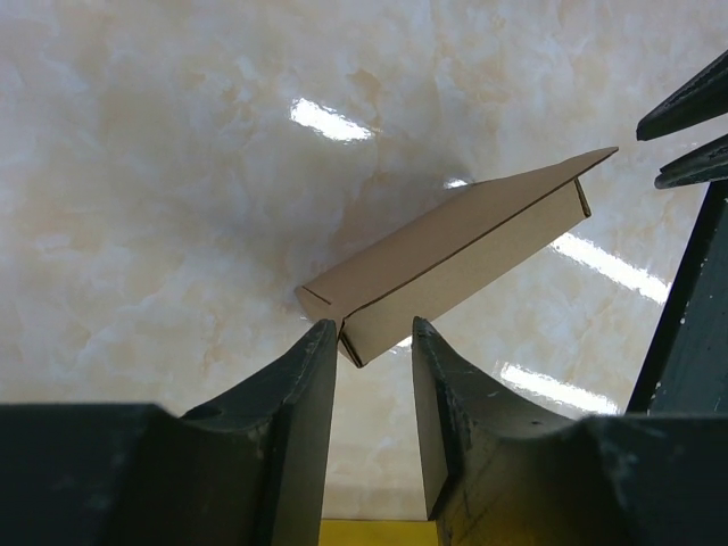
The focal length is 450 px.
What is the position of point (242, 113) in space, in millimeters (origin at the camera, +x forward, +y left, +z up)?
(233, 67, 84)

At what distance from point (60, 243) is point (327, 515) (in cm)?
21.0

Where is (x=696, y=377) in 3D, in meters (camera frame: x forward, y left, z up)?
(0.352, -0.262, -0.083)

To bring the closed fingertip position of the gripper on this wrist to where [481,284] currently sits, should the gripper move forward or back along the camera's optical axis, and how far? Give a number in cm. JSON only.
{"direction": "forward", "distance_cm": 4.2}

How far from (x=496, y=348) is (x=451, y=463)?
24.4cm

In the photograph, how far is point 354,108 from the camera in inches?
9.88

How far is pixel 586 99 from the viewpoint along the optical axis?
299 mm

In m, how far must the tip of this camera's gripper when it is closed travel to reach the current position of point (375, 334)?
0.03

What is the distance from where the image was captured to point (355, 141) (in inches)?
9.95

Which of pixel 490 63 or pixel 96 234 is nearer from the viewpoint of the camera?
pixel 96 234

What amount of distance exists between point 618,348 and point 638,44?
218 millimetres

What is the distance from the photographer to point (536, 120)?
289 millimetres

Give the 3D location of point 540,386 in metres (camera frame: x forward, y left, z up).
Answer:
(0.309, -0.120, -0.079)

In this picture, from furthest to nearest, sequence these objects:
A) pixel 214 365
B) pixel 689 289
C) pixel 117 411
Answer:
pixel 689 289, pixel 214 365, pixel 117 411

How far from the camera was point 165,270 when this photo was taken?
22.8 cm

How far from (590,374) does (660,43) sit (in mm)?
243

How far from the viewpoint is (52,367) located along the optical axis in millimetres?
216

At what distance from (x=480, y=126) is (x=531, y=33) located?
0.07m

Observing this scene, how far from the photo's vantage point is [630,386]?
1.103 feet

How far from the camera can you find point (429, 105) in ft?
0.87

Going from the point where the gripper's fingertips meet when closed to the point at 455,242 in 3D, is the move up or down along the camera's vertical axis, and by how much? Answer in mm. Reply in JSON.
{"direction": "up", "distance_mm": 32}

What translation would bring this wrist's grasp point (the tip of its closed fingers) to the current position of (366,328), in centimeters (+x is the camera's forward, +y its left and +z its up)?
(2.4, 0.2, -0.2)

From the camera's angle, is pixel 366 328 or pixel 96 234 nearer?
pixel 366 328

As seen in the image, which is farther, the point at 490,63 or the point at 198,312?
the point at 490,63

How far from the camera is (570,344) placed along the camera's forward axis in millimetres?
314

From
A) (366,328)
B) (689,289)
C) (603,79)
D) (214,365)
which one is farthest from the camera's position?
(689,289)

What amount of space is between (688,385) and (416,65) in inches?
12.72
